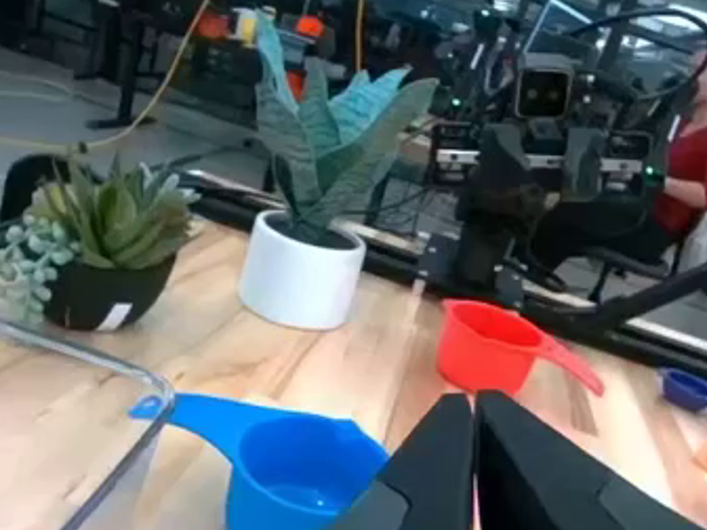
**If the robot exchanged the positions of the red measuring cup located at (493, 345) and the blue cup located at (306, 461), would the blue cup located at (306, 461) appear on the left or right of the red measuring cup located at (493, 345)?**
right

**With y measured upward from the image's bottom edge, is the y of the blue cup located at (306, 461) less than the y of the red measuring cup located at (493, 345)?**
yes

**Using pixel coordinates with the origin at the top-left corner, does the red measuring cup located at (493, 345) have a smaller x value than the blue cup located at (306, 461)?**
no

